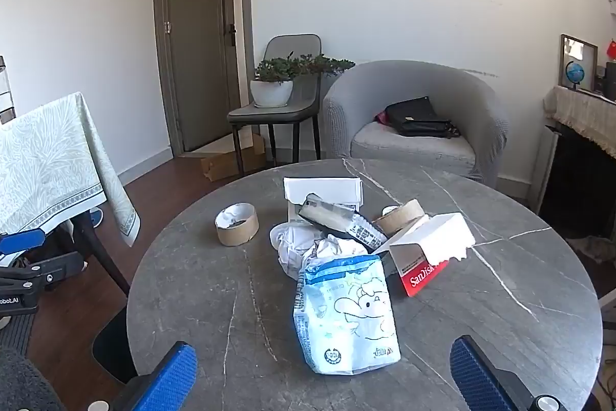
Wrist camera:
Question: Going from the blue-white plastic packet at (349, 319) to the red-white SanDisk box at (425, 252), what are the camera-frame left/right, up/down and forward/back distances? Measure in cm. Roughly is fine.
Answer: right by 6 cm / up by 4 cm / forward by 2 cm

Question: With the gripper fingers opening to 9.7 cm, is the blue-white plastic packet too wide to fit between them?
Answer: no

